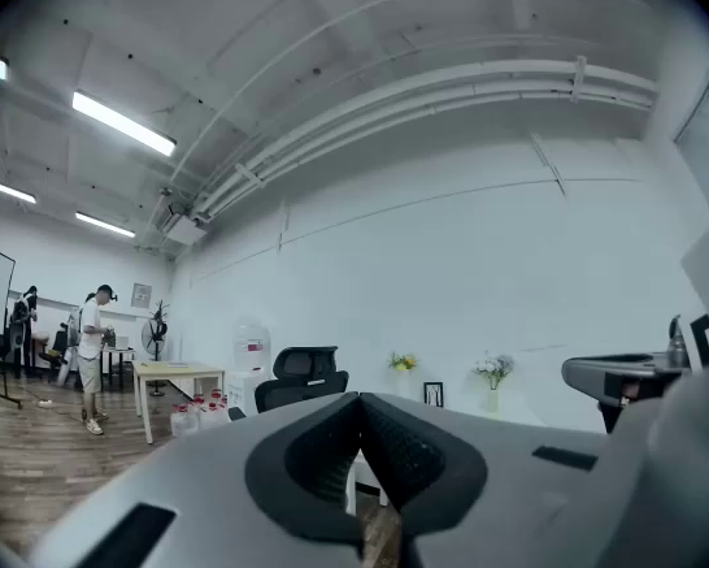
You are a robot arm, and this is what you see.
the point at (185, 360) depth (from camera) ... 285 cm
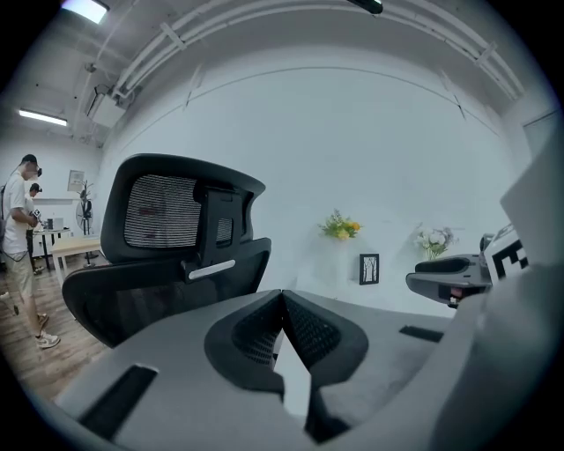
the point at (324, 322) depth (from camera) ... 6 cm
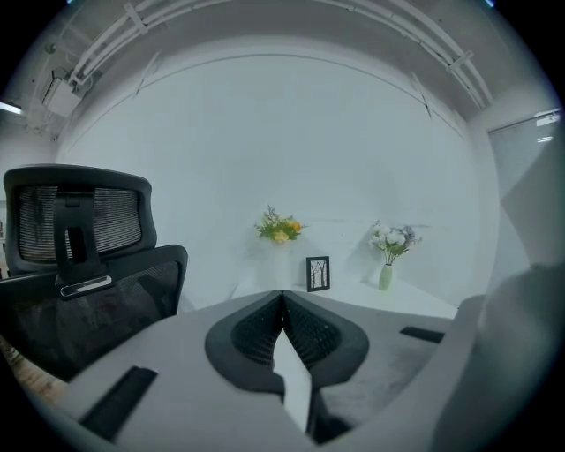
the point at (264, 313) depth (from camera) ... 8 cm
